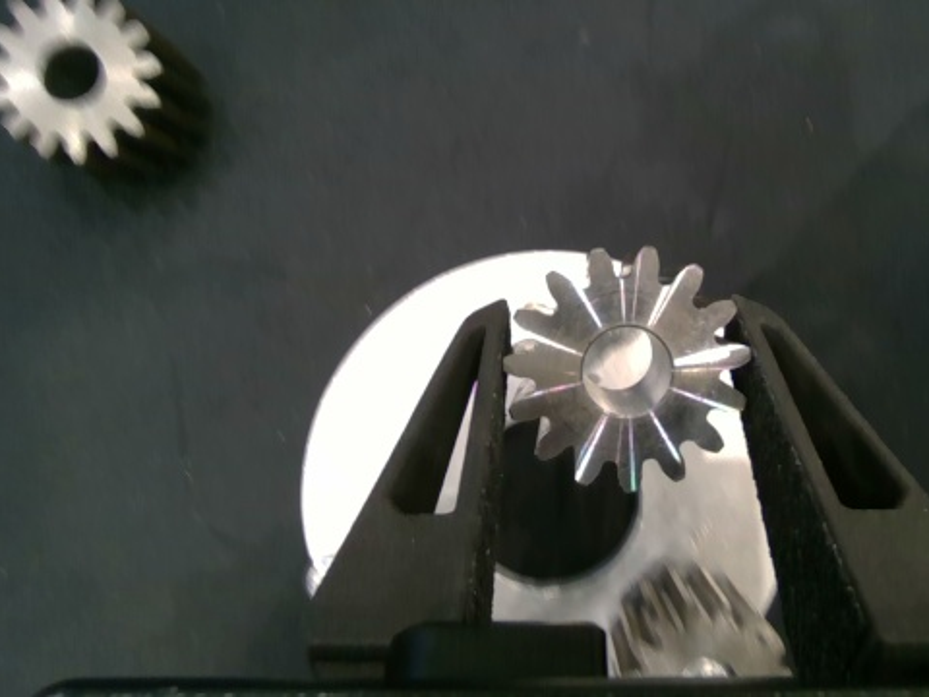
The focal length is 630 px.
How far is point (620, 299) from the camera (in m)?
0.106
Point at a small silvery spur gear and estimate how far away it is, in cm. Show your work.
Pixel: (624, 359)
Edge pixels: (610, 462), (646, 248)
Size in the image = √((646 - 610)² + (462 - 248)²) = 217 px
Real size ≈ 3.7 cm
Depth = focal length · real size / size in the image = 630 · 3.7 / 217 = 10.7 cm
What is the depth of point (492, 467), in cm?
8.6
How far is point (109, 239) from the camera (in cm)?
17.9
